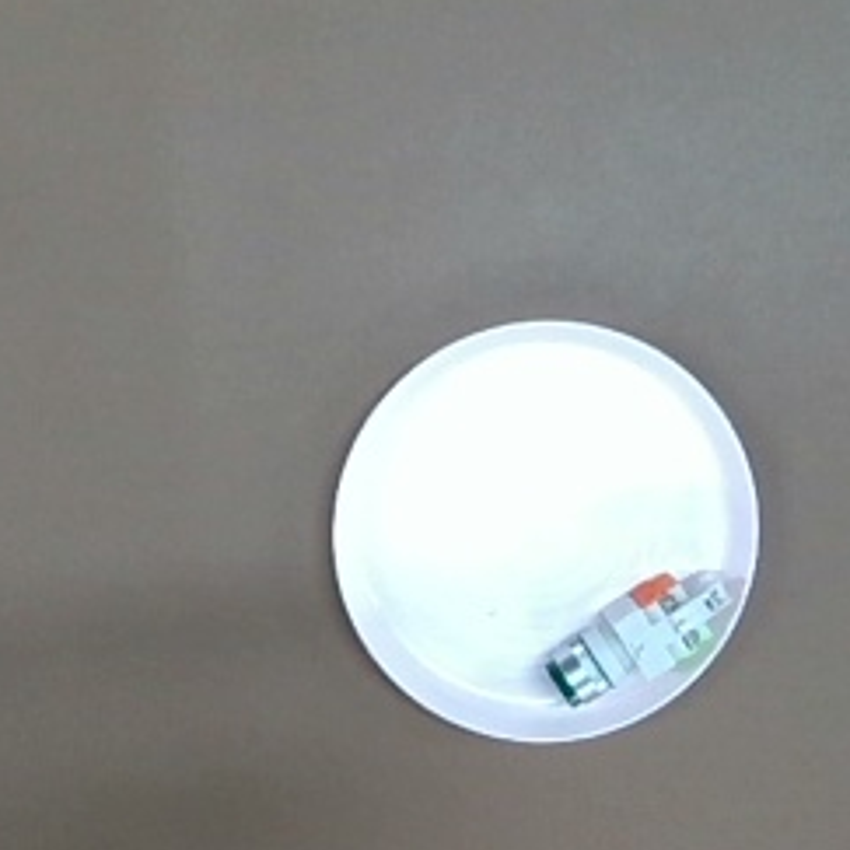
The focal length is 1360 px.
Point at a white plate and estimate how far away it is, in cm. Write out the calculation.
Position in the image: (543, 466)
Opposite edges: (334, 531), (757, 531)
Apparent size = 757 − 334 = 423 px
True size ≈ 18.6 cm
Depth = focal length × true size / apparent size = 1360 × 18.6 / 423 = 59.8 cm
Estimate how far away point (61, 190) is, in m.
0.592
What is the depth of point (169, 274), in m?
0.595
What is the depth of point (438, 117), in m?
0.580
